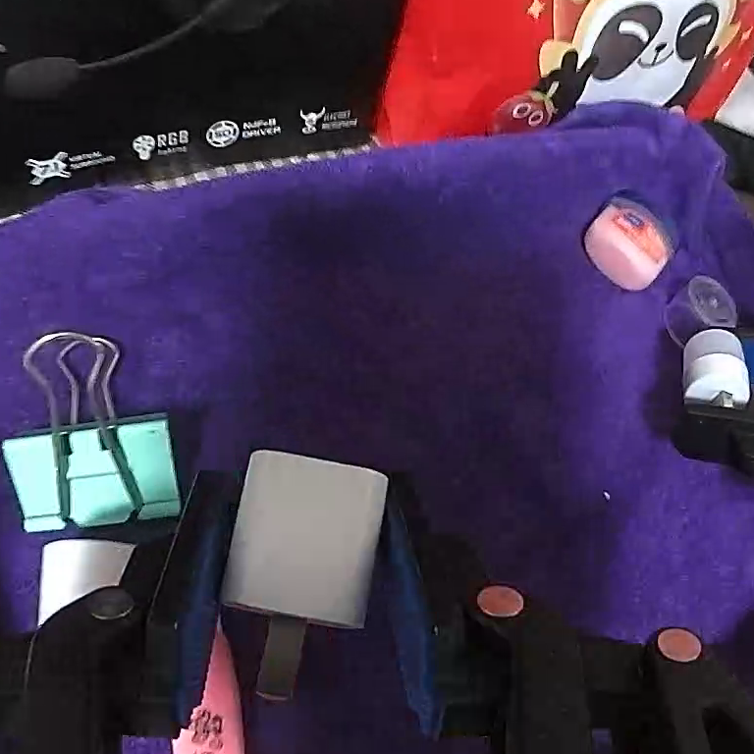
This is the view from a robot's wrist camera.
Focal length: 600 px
Input: If the photo were cut vertically halfway between the white charger block @ (308, 523) and the green binder clip, would the green binder clip be on the right or left piece?
[a] right
[b] left
Output: [b] left
Input: On the horizontal interval spanning the centers of the green binder clip and the white charger block @ (308, 523), which end, right or left, is the green binder clip at?
[a] right
[b] left
Output: [b] left
